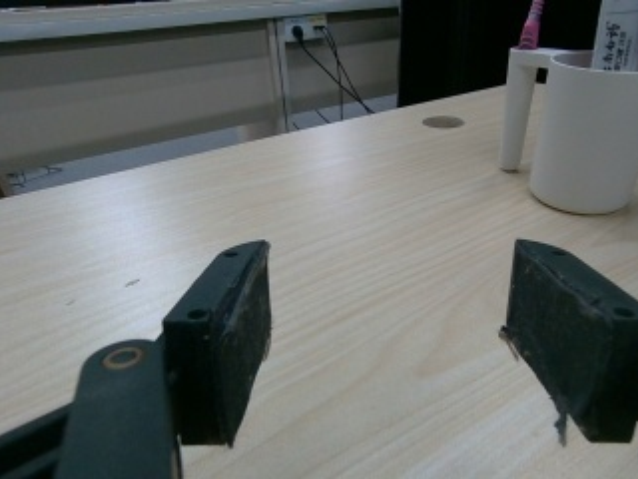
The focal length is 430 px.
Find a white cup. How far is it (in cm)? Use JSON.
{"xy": [605, 104], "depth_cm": 25.9}
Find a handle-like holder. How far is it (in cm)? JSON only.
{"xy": [529, 60], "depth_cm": 31.4}
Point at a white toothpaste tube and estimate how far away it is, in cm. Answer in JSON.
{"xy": [619, 18], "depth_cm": 26.8}
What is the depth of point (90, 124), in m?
1.304
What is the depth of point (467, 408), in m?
0.173
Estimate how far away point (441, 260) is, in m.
0.262
